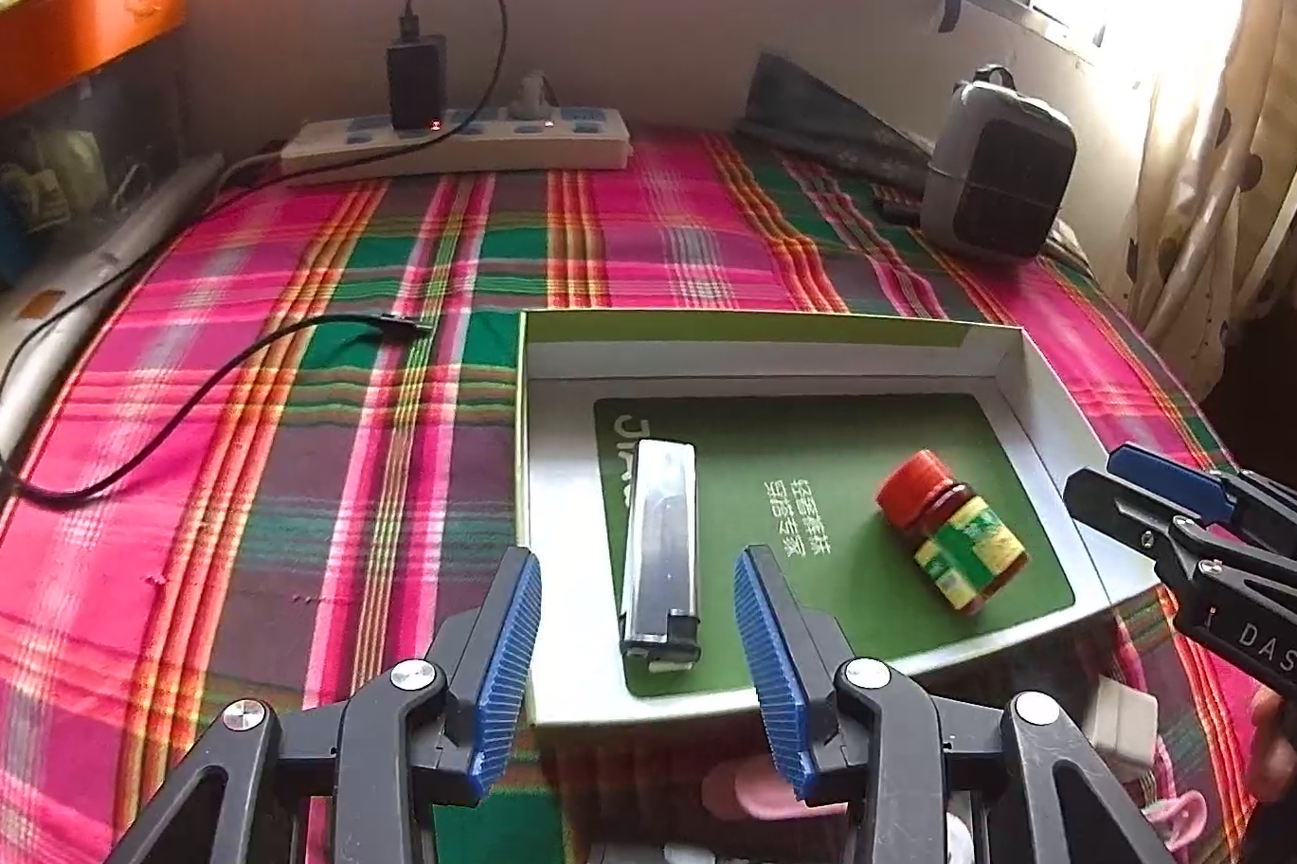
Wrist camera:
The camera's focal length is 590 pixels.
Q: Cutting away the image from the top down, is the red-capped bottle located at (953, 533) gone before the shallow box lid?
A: No
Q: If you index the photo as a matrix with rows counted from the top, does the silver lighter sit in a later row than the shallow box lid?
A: Yes
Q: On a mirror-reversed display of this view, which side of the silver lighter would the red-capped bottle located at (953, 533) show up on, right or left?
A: Left
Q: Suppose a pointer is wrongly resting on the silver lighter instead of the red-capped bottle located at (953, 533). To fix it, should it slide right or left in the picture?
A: Right
